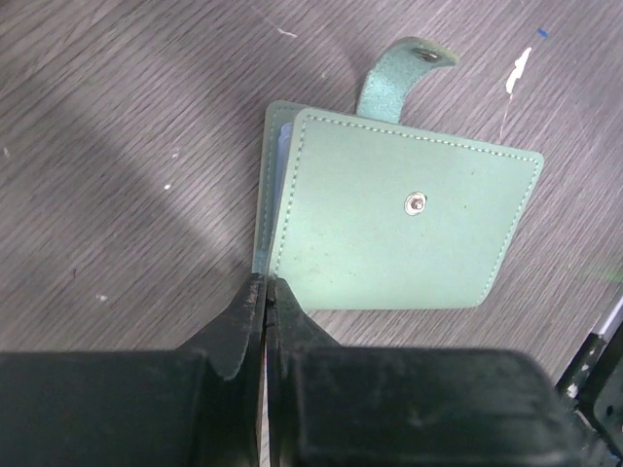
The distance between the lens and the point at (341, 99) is 178 mm.
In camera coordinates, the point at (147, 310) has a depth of 145 mm.
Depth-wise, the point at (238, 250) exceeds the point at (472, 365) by 125 mm.
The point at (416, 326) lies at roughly 202 mm from the camera.
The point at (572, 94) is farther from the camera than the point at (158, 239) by 100 mm.
